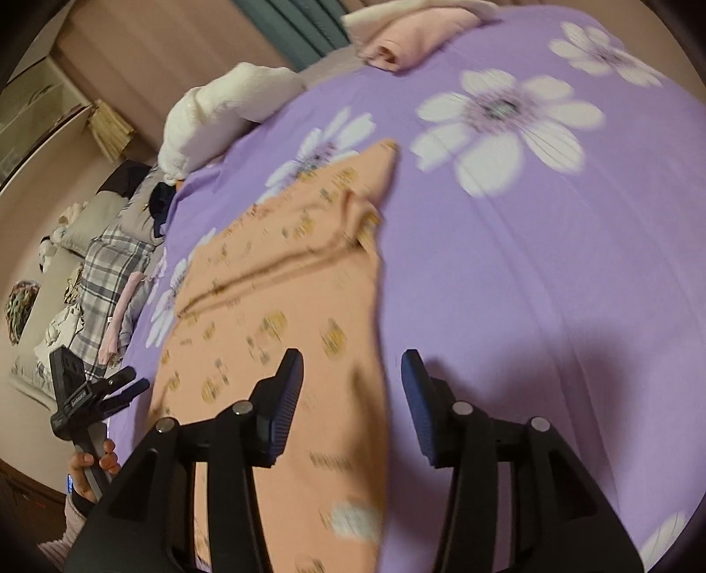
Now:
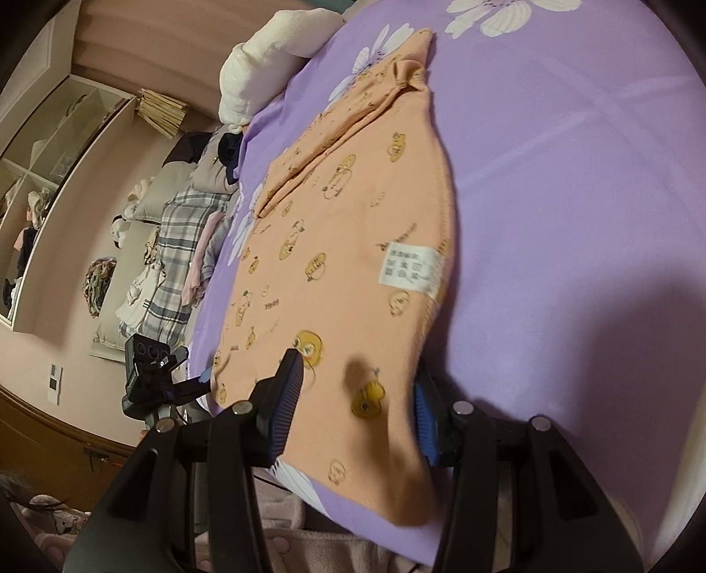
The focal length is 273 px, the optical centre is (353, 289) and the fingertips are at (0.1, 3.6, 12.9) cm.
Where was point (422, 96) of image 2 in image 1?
[370, 276]
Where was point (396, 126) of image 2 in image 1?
[335, 308]
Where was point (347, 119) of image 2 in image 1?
[280, 254]
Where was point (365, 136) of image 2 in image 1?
[299, 294]
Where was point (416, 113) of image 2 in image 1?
[361, 305]
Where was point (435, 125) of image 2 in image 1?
[379, 333]
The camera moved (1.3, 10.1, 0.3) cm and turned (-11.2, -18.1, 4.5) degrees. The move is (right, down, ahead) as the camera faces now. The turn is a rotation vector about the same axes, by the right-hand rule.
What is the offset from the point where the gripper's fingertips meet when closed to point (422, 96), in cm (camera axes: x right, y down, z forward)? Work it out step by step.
Same point in image 1: (370, 276)
Lens distortion: too large to triangulate
Depth by eye ≈ 16.4 cm
Right of the camera ≈ 5.2 cm
Down from the camera ≈ -14.7 cm
Offset = (right, down, depth) - fingertips = (5.2, -14.7, 16.4) - (0.1, 3.6, 12.9) = (5.1, -18.3, 3.5) cm
Between the fingers? no
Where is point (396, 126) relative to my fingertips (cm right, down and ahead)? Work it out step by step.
Same point in image 1: (335, 308)
Lens distortion: too large to triangulate
Depth by eye ≈ 18.0 cm
Right of the camera ≈ 3.2 cm
Down from the camera ≈ -12.5 cm
Offset = (right, down, depth) - fingertips = (3.2, -12.5, 18.0) - (0.1, 3.6, 12.9) = (3.1, -16.1, 5.1) cm
Between the fingers? no
